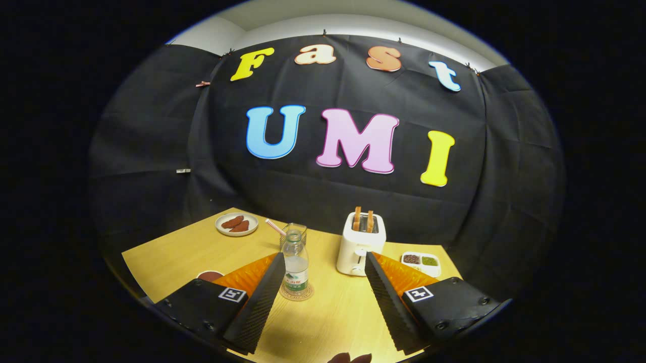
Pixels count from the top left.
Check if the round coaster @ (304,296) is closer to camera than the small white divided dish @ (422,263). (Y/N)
Y
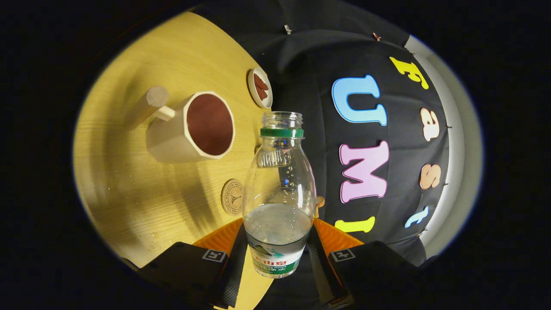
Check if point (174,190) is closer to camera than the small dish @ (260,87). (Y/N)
Y
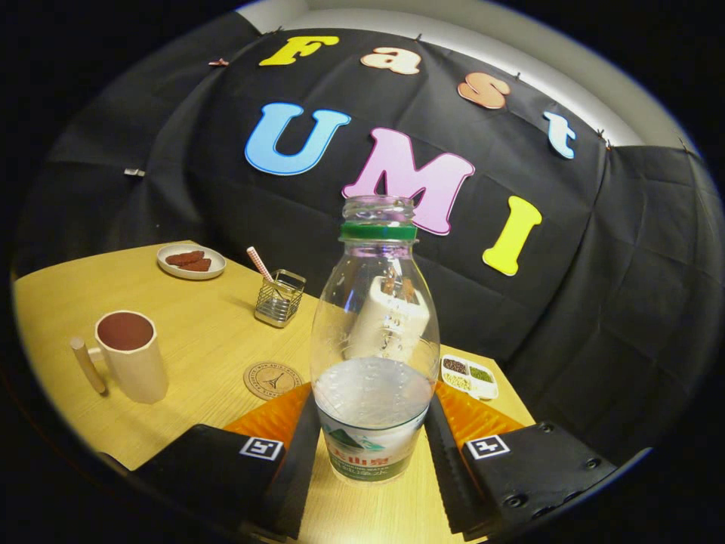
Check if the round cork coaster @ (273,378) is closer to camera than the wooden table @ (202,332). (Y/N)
Y
